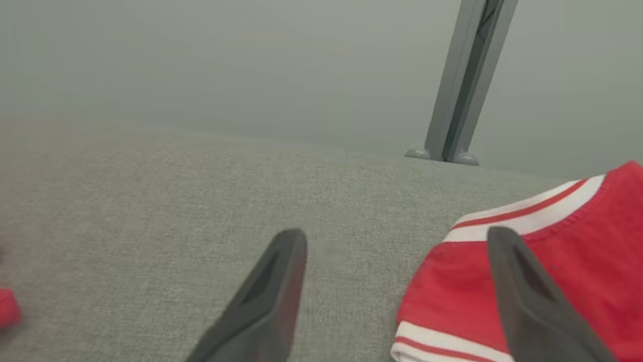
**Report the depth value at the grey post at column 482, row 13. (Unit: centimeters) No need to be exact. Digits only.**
57

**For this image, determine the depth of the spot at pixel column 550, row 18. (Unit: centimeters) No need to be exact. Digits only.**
56

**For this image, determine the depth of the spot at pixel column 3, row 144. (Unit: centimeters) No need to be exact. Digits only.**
33

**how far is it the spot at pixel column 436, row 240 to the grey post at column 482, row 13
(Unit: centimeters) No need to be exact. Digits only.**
42

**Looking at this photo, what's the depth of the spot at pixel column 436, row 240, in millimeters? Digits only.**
263

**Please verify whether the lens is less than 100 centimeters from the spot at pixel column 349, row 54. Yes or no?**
Yes.

